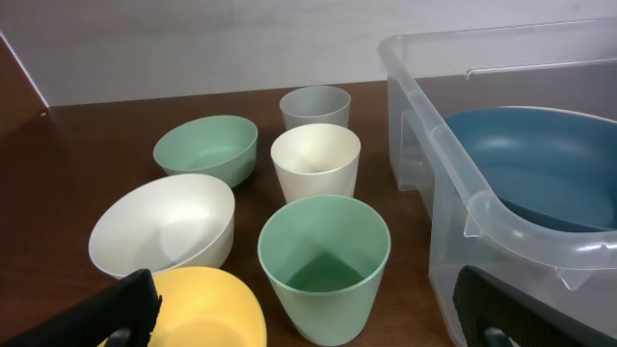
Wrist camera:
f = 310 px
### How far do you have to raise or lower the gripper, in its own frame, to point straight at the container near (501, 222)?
Up: 0.2 centimeters.

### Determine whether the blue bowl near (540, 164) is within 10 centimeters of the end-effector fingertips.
Nope.

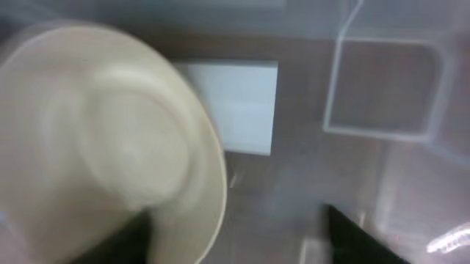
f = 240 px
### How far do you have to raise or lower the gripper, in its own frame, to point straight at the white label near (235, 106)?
Up: 0.6 centimeters.

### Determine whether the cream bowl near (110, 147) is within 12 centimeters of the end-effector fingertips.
Nope.

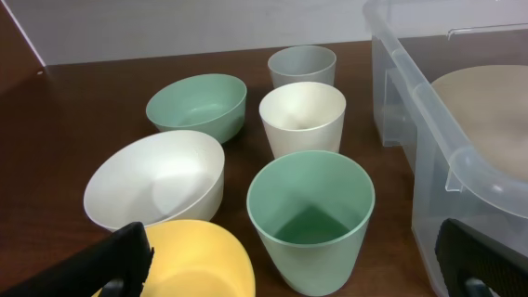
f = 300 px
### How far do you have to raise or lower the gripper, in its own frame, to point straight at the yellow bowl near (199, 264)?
Down: 12.3 centimeters.

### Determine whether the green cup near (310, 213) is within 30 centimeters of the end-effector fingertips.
Yep.

